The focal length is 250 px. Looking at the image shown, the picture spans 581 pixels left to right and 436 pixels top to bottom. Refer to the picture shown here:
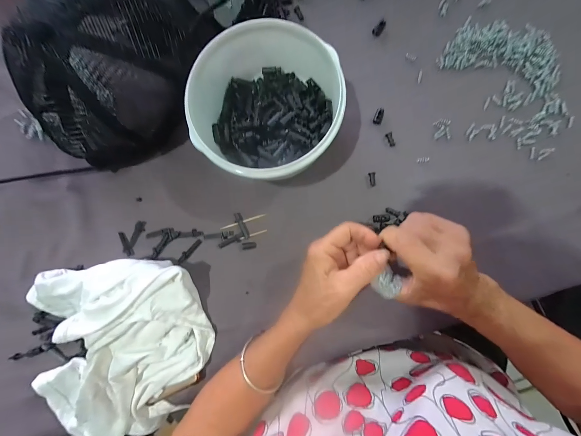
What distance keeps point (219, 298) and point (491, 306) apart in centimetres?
29.2

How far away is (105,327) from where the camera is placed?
0.275 meters

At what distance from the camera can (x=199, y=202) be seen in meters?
0.334

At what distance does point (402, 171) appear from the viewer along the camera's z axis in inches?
12.14

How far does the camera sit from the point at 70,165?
1.118 feet

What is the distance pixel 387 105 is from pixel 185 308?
1.151ft

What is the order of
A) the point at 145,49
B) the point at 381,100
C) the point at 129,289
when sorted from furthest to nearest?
the point at 381,100 → the point at 129,289 → the point at 145,49

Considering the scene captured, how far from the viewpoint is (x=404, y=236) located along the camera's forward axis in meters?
0.227

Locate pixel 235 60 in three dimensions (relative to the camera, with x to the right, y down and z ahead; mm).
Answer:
(-66, -190, 302)

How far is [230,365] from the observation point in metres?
0.279

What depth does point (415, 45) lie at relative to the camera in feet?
1.047

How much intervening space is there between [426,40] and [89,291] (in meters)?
0.504

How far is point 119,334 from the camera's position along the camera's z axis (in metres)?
0.278

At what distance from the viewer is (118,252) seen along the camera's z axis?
329 millimetres

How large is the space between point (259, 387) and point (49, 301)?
0.887 feet

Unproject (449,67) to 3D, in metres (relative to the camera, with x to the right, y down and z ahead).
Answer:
(0.199, -0.189, 0.314)

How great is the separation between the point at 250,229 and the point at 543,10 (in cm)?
45.0

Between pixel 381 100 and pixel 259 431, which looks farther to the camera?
pixel 381 100

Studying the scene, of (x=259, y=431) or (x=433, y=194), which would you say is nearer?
(x=259, y=431)

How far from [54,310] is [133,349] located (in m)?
0.118

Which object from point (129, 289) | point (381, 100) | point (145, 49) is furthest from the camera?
point (381, 100)

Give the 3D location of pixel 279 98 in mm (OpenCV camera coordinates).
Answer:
(-13, -141, 295)

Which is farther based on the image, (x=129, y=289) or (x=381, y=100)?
(x=381, y=100)
